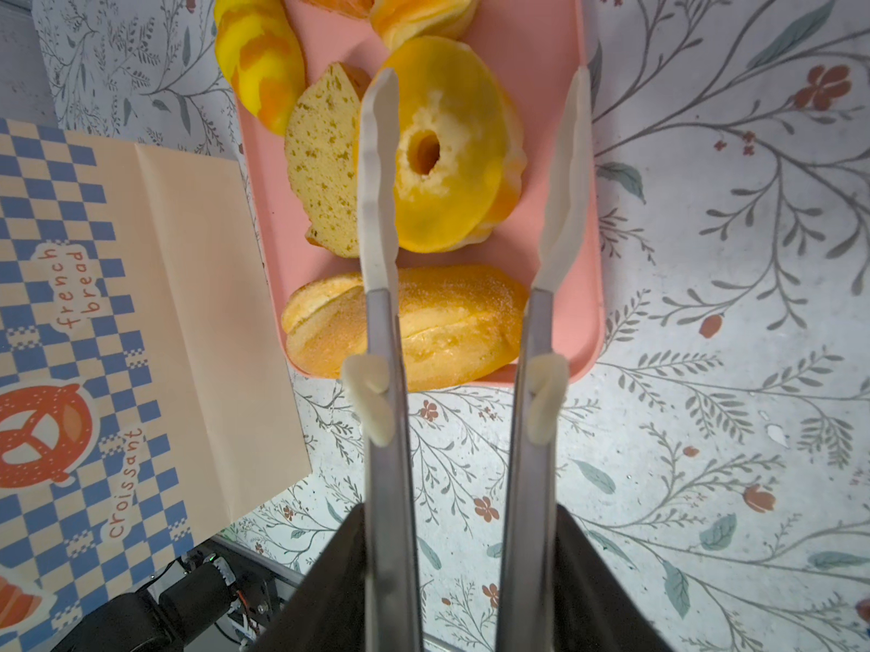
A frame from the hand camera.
> How far is the paper bag seen at 122,426 displaced sideways from the gripper fingers?
Laterally, the paper bag seen at 122,426 lies away from the gripper tips by 21.8cm left.
> How far is the pink tray seen at 524,35 displaced sideways from the gripper fingers?
Laterally, the pink tray seen at 524,35 lies away from the gripper tips by 3.6cm right.
> Give the along-axis distance from the fingertip plane to the pink tray seen at 524,35.
Only counting the approach direction, the pink tray seen at 524,35 is forward of the fingertip plane by 16.9cm.
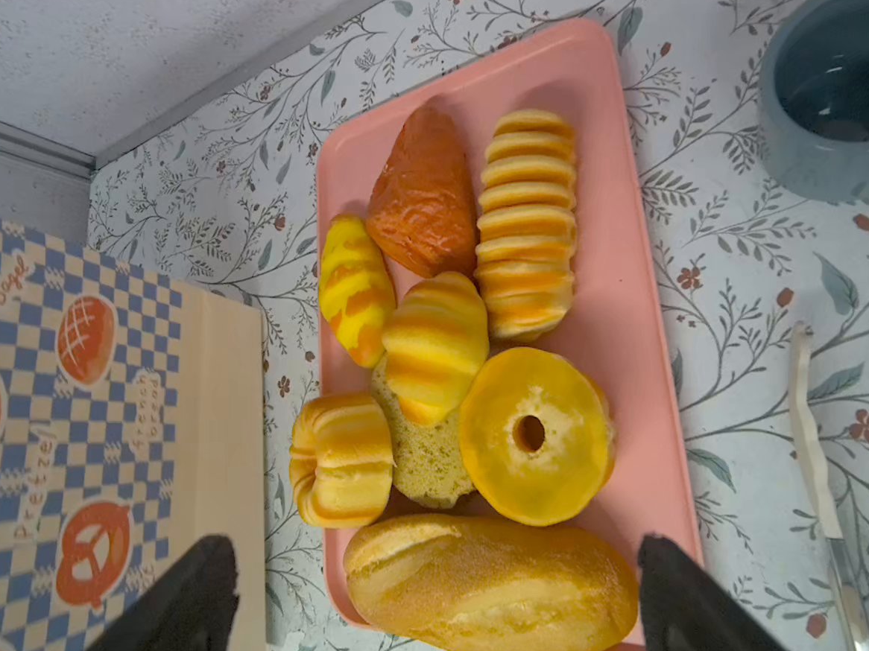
> How far is the ridged yellow roll seen at 355,286 displaced sideways from the gripper fingers?
Laterally, the ridged yellow roll seen at 355,286 lies away from the gripper tips by 5.9cm left.
> Give the along-axis distance from the fingertip plane to the ridged yellow roll seen at 355,286.
Only counting the approach direction, the ridged yellow roll seen at 355,286 is forward of the fingertip plane by 28.2cm.
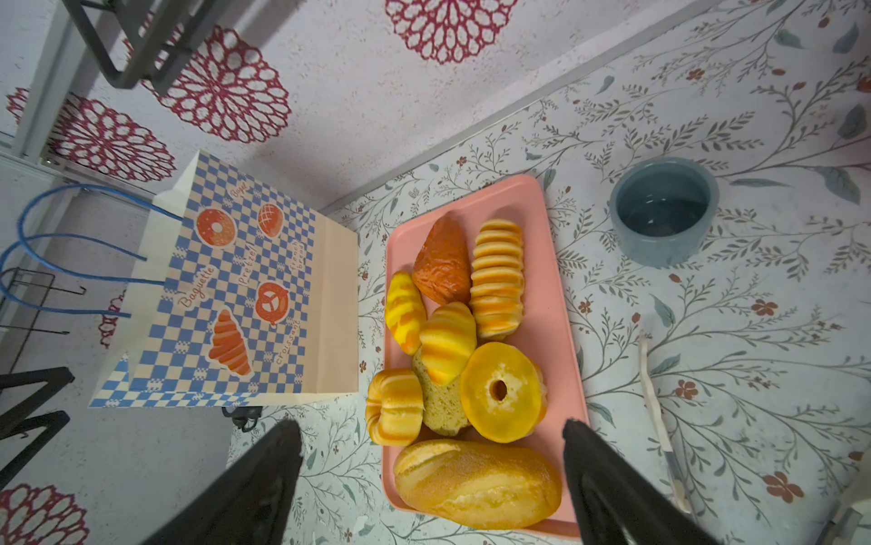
> How far is the ridged yellow roll seen at 497,265 displaced sideways from the gripper fingers?
Laterally, the ridged yellow roll seen at 497,265 lies away from the gripper tips by 8.2cm right.
> Give the along-axis distance from the fingertip plane to the ridged yellow roll seen at 497,265.
Only counting the approach direction, the ridged yellow roll seen at 497,265 is forward of the fingertip plane by 26.8cm.
